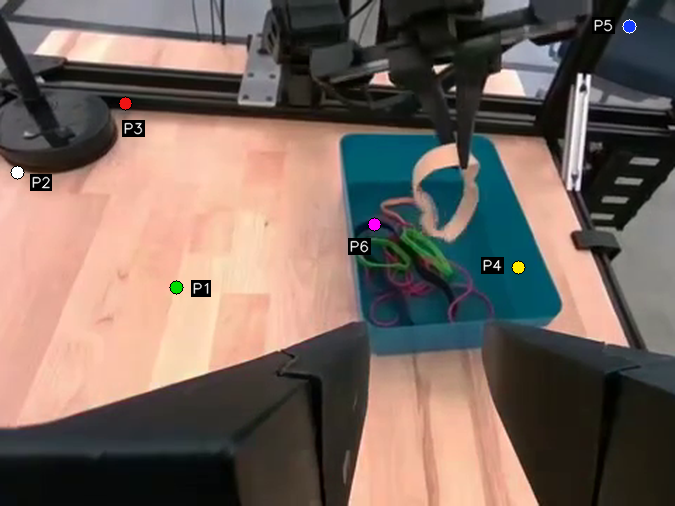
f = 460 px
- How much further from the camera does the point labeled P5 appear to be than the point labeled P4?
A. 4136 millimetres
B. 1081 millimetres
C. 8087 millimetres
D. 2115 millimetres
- B. 1081 millimetres
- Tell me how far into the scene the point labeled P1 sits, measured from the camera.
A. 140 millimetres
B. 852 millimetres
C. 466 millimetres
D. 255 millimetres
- C. 466 millimetres
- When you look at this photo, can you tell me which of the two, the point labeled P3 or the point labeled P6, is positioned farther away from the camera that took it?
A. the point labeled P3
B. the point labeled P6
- A. the point labeled P3
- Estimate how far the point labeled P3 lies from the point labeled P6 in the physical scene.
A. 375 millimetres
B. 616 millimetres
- A. 375 millimetres
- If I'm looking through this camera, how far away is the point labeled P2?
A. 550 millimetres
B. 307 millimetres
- A. 550 millimetres
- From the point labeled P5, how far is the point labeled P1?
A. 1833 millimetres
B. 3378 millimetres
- A. 1833 millimetres
